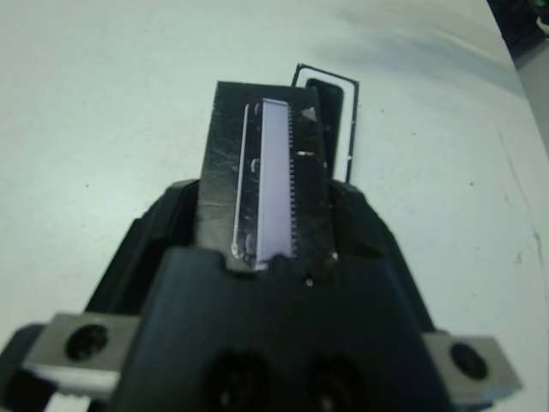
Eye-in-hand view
How far does the camera sit from the spot at 33,313? -> About 11 cm.
is the spot at 232,154 closer than 4.6 cm to the camera
Write 1 for yes and 0 for no. -> 0
Estimate the distance from the camera to the spot at 123,152. -> About 15 cm.
Which object has the greater depth, the spot at 54,61 or the spot at 413,110? -> The spot at 413,110.
How far off is the spot at 91,96 from whoever took this picture? -> About 17 cm.
